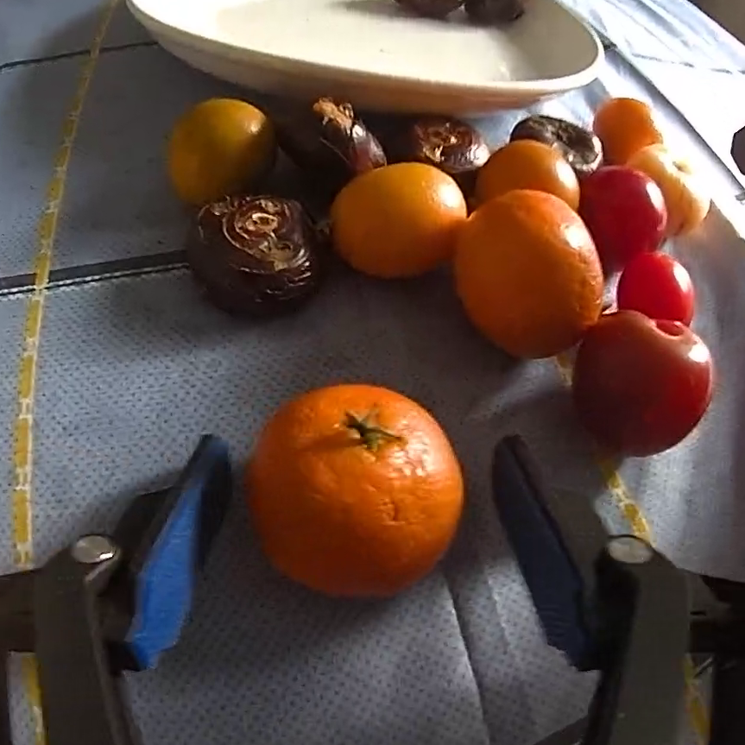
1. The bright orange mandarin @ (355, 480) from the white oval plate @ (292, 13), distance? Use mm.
around 268 millimeters
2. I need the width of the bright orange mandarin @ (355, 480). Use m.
around 0.043 meters
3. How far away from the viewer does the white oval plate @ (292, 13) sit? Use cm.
around 26.6 centimeters
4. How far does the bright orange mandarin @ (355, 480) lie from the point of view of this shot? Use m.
around 0.093 meters
